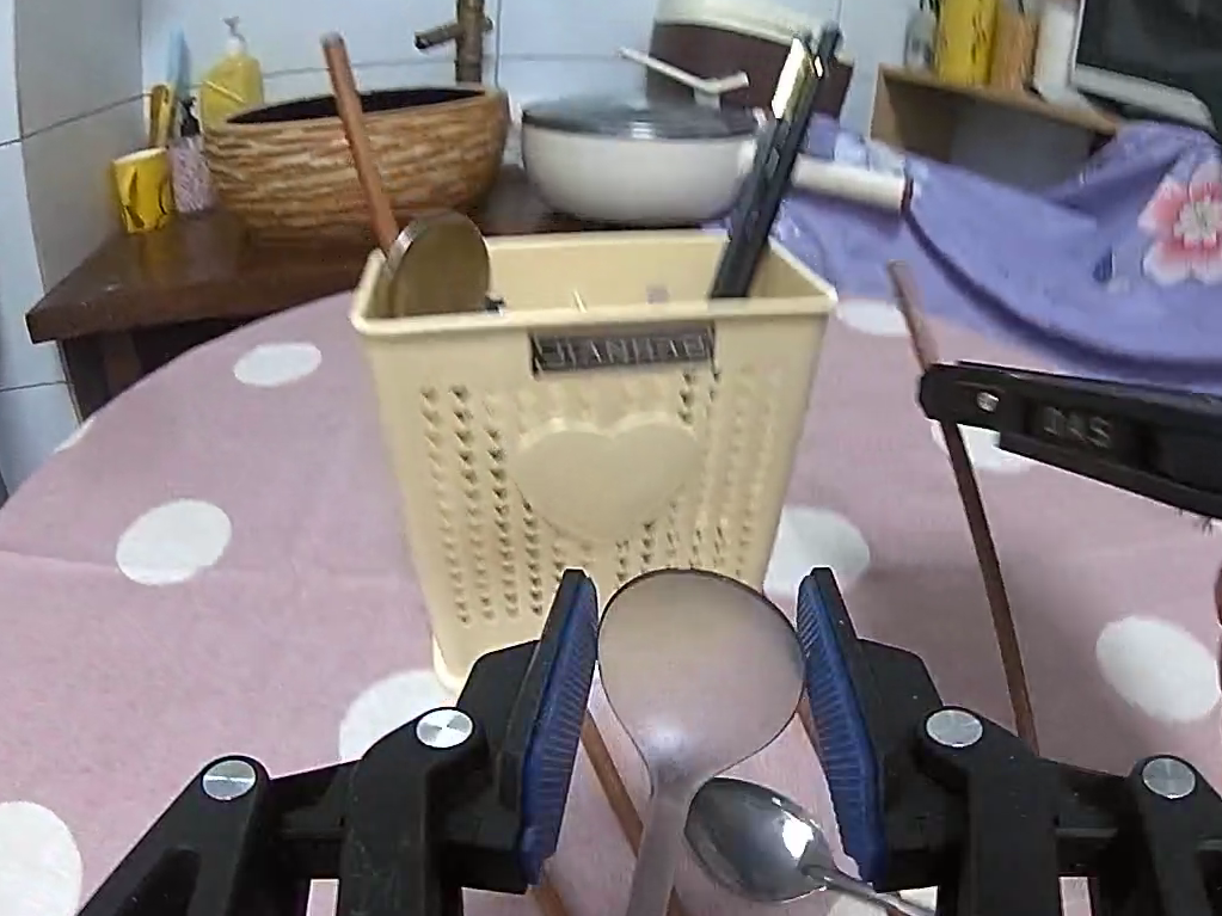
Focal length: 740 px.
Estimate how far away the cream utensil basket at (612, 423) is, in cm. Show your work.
Physical size ≈ 13.3 cm
Edges: (393, 472), (815, 366)
Size in the image = √((815 - 393)² + (472 - 366)²) = 435 px
Distance = focal length · physical size / size in the image = 740 · 13.3 / 435 = 22.6 cm
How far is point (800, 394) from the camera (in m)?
0.23
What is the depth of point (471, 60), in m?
0.95
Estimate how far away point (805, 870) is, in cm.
20.1
